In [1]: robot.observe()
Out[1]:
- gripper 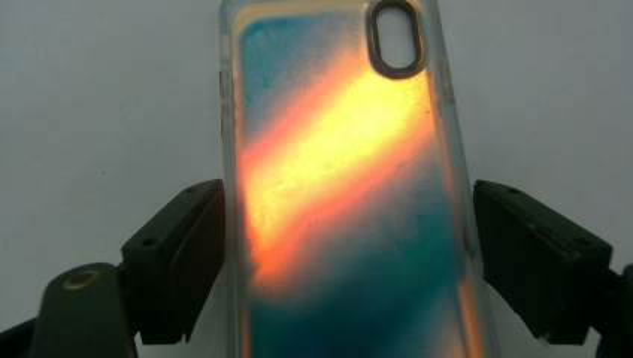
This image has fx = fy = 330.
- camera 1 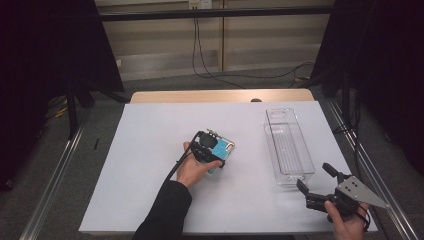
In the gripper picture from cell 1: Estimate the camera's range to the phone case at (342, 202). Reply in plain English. 8.8 cm or so.
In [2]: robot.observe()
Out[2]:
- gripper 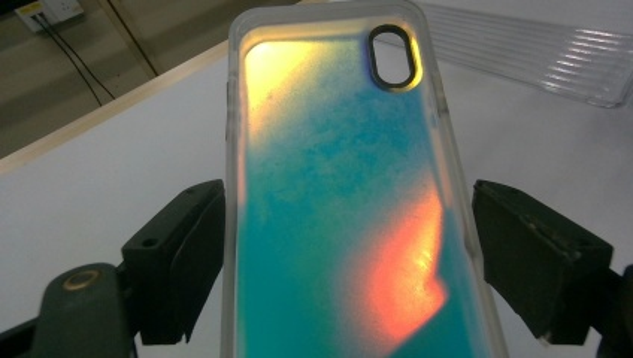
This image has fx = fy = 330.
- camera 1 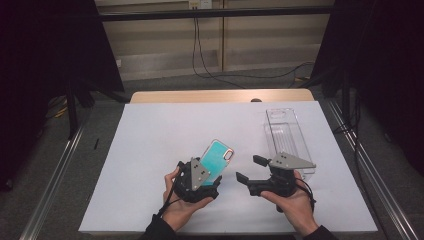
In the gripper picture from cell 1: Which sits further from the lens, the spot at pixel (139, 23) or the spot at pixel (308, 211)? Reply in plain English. The spot at pixel (139, 23) is the more distant one.
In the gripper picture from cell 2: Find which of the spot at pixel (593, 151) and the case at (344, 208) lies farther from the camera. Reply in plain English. Farther: the spot at pixel (593, 151)
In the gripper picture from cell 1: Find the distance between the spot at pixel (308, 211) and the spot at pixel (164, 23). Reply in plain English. Roughly 9.6 cm in a straight line.
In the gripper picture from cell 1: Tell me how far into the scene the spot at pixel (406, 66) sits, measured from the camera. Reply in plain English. Depth: 9.5 cm.
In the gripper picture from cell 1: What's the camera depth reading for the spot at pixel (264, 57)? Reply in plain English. That's 9.4 cm.
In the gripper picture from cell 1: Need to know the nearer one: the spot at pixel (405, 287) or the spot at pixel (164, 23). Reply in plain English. The closer one is the spot at pixel (405, 287).
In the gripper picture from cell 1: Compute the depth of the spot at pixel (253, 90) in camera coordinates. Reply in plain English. It's roughly 9.3 cm from the lens.
